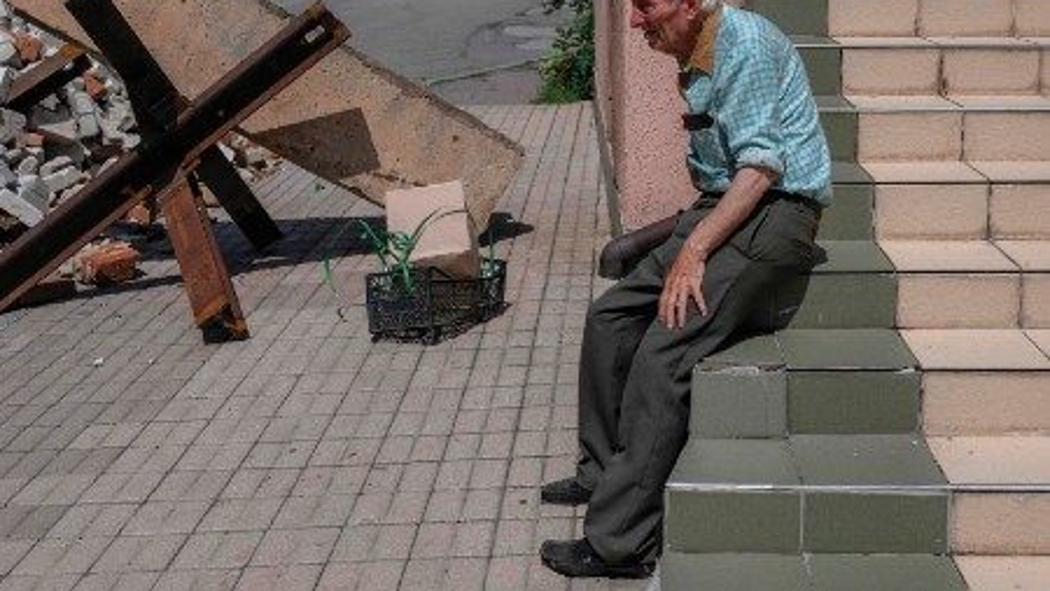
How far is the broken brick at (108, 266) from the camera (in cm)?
919.5
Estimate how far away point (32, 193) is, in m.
10.168
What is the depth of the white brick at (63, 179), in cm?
1072.3
